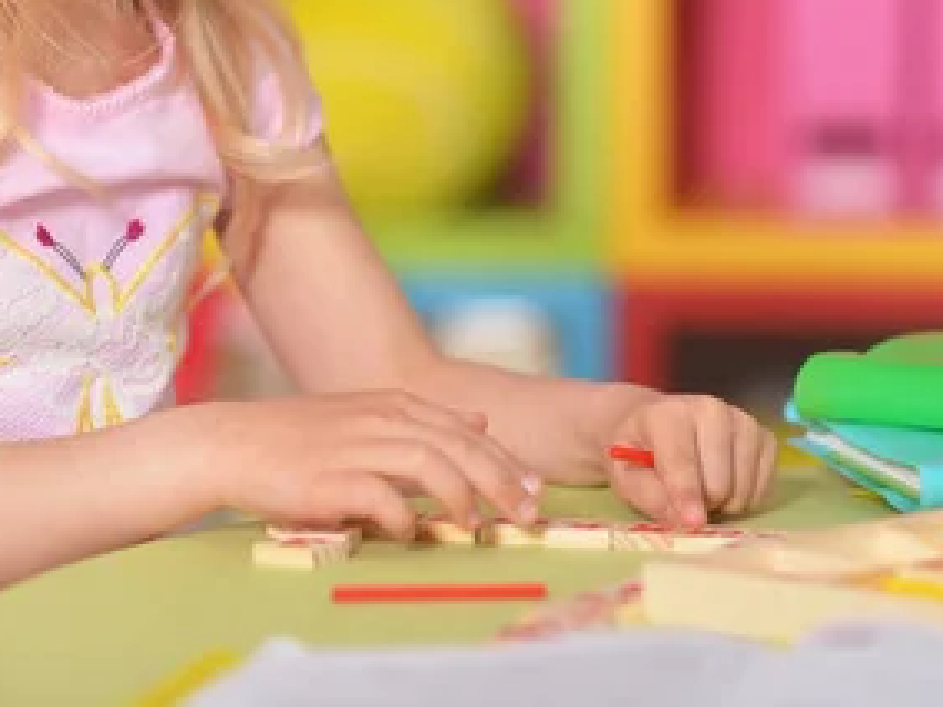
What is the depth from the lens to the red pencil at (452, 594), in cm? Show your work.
Opposite edges: (330, 594), (547, 591)
Actual size parallel to the image plane ≈ 9.3 cm
Size in the image = √((547 - 330)² + (594 - 591)²) = 217 px
Focal length ≈ 5000 px
Distance from the camera = focal length · actual size / size in the image = 5000 · 9.3 / 217 = 214.3 cm
